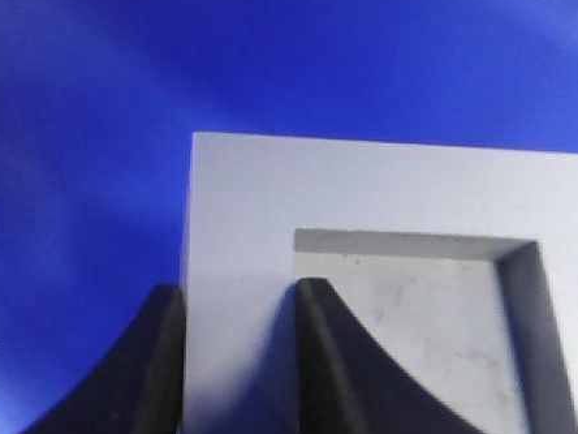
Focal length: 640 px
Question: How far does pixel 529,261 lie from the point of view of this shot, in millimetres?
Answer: Close to 135 mm.

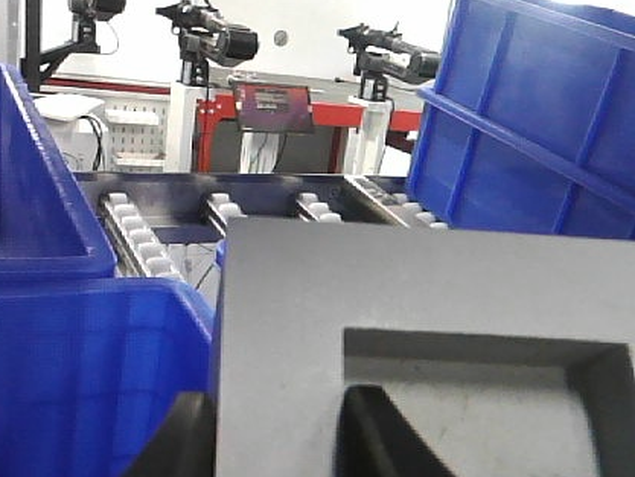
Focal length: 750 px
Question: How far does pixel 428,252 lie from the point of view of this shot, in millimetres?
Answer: Close to 136 mm.

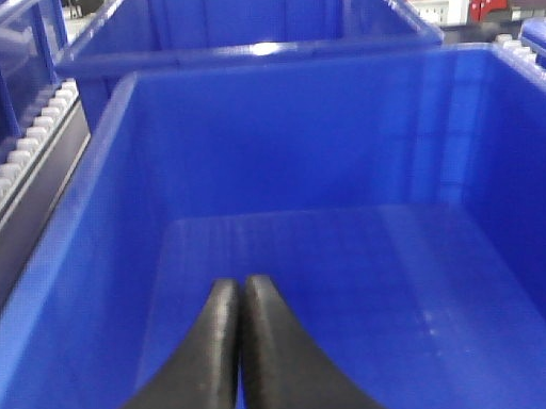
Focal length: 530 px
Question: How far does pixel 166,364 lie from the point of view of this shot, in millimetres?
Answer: Close to 82 mm.

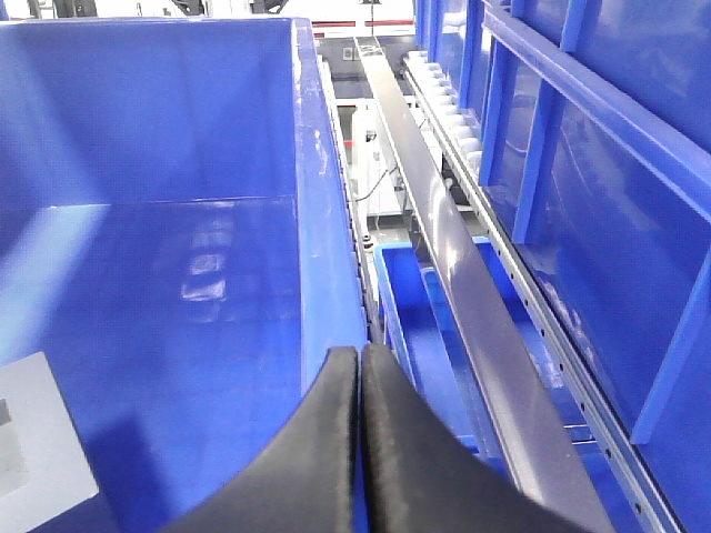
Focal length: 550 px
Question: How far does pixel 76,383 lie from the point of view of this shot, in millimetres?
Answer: Close to 350 mm.

